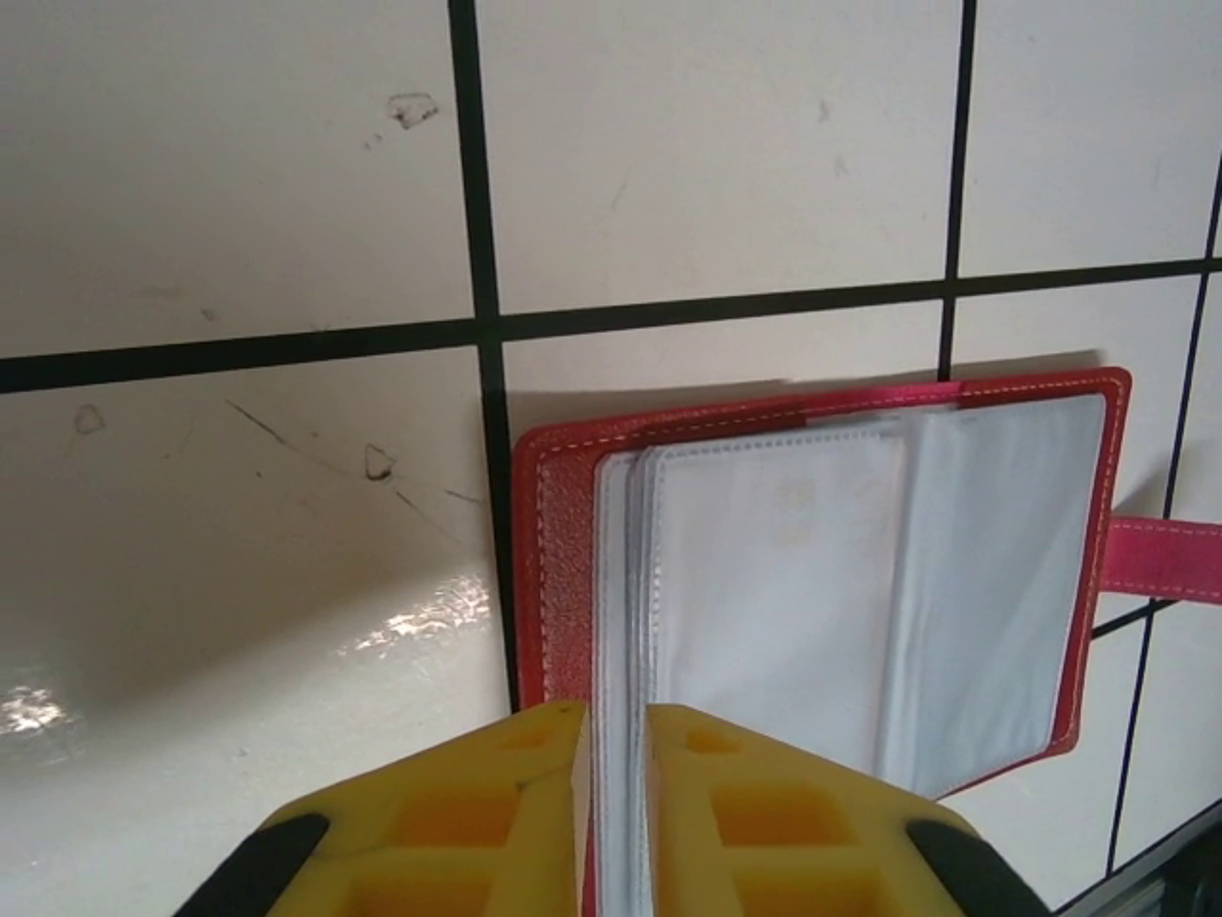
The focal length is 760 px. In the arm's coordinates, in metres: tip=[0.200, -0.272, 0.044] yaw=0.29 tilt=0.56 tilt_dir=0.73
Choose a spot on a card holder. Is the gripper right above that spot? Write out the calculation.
Card holder: at (821, 574)
Where the gripper would land: (521, 640)
Error right in the picture ≈ 0.057 m
Error up in the picture ≈ 0.002 m
Picture right, in the arm's axes = (cos(yaw), sin(yaw)) = (cos(0.29), sin(0.29)) = (0.958, 0.286)
Picture up, in the arm's axes = (-sin(yaw), cos(yaw)) = (-0.286, 0.958)
Move = error right × picture right + error up × picture up = 0.057 × (0.958, 0.286) + 0.002 × (-0.286, 0.958) = (0.054, 0.018) m
Target = tip + move = (0.200, -0.272) + (0.054, 0.018) = (0.254, -0.254) m
Length of the move = √(0.054² + 0.018²) = 0.057 m
Lined up (within 0.02 m)? 0.057 ≥ 0.02, so no
